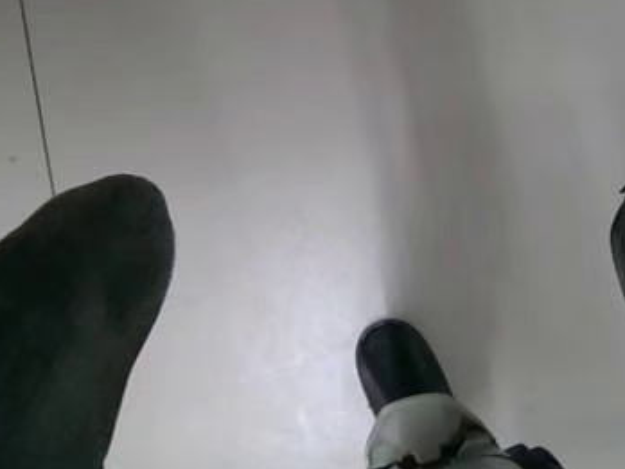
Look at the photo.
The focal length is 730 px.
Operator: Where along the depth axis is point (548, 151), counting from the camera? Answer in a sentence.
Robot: Point (548, 151) sits 64.4 centimeters from the camera.
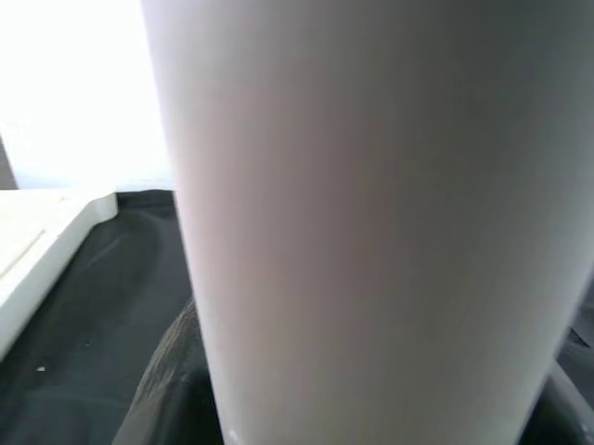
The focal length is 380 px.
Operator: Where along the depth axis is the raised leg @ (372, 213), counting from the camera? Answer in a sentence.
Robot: The raised leg @ (372, 213) sits 4.6 centimeters from the camera.
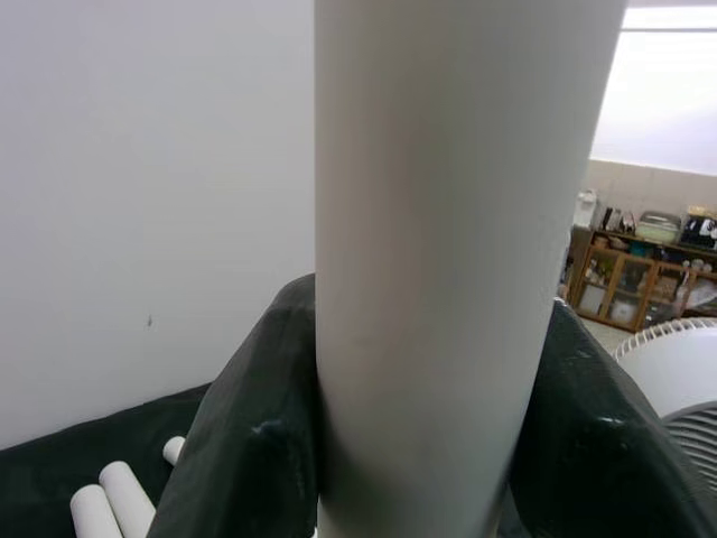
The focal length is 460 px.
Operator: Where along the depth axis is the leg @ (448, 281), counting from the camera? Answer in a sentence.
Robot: The leg @ (448, 281) sits 5.3 centimeters from the camera.
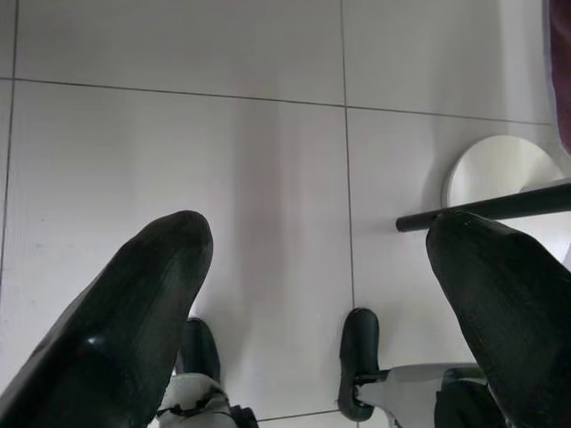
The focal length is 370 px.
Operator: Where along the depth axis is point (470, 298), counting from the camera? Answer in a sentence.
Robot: Point (470, 298) sits 8.0 centimeters from the camera.
